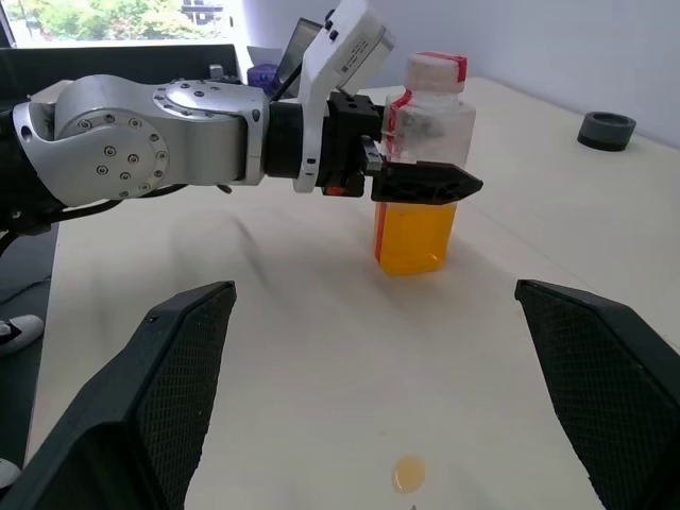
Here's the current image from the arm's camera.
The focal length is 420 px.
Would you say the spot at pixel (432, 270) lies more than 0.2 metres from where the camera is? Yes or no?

Yes.

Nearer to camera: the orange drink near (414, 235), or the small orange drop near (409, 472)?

The small orange drop.

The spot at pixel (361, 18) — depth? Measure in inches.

About 8.9 inches.

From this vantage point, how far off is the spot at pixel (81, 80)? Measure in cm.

About 22.6 centimetres.

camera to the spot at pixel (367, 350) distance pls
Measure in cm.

About 28.4 centimetres.

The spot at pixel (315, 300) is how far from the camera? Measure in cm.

About 32.3 centimetres.

